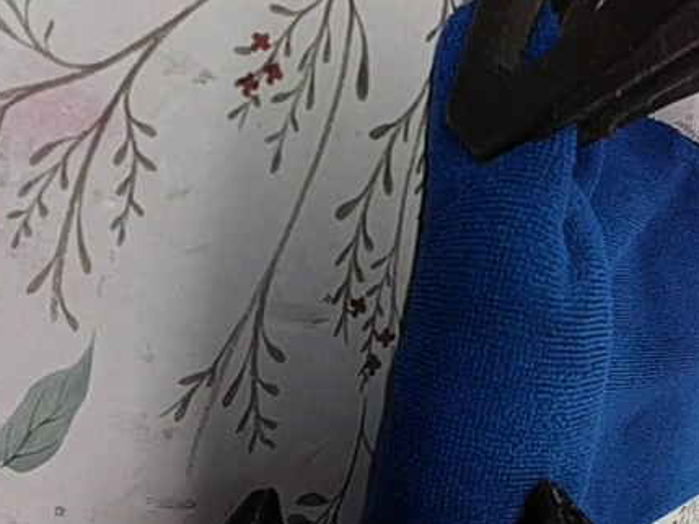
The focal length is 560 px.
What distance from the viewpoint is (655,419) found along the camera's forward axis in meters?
0.164

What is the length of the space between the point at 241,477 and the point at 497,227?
67mm

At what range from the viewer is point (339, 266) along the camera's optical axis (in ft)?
0.356

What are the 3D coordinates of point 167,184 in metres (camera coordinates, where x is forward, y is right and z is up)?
(0.090, -0.031, 0.013)

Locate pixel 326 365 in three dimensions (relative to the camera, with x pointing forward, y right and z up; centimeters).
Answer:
(10.9, -0.5, -2.0)

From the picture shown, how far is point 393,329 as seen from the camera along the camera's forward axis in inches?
4.58

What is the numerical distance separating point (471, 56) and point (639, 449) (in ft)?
0.467

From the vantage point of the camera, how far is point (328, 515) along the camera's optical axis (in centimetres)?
11.2

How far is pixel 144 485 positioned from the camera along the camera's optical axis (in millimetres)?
91

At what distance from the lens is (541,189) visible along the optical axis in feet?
0.297

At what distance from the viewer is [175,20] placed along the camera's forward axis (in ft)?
0.286

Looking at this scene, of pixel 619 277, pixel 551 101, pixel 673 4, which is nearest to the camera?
pixel 673 4

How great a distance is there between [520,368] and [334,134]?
0.182ft

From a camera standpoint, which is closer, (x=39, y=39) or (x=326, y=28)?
(x=39, y=39)

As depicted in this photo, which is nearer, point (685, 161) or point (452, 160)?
point (452, 160)

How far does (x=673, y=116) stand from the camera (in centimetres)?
17.6

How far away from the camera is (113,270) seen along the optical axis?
0.283 feet

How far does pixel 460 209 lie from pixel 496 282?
0.049ft

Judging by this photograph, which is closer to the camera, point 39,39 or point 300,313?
point 39,39

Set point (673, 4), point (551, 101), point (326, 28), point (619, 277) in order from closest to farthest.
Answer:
point (673, 4) < point (551, 101) < point (326, 28) < point (619, 277)

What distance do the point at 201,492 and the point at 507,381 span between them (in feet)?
0.196

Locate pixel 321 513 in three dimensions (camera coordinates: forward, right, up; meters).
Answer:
(0.111, -0.007, -0.054)
